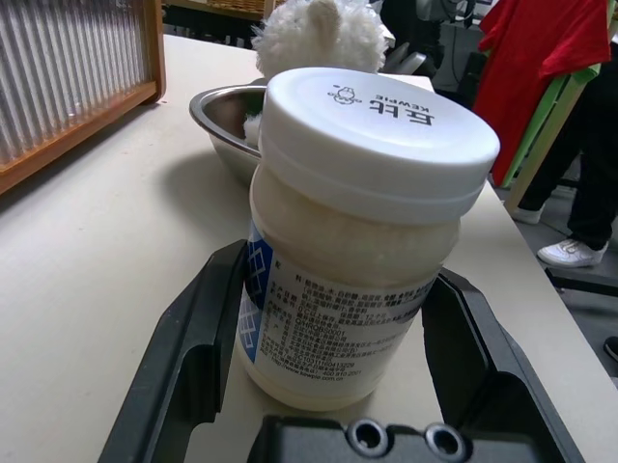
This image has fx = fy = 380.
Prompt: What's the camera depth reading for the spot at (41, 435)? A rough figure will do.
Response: The depth is 4 inches.

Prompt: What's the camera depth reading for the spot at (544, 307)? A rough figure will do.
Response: The depth is 8 inches.

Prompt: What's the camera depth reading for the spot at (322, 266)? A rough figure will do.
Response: The depth is 3 inches.

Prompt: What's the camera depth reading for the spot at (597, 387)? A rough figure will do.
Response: The depth is 6 inches.

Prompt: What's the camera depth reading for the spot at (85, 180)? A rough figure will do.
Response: The depth is 9 inches.

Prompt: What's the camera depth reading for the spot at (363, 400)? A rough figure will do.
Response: The depth is 5 inches.

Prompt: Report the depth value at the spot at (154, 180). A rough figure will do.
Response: Somewhere near 9 inches.

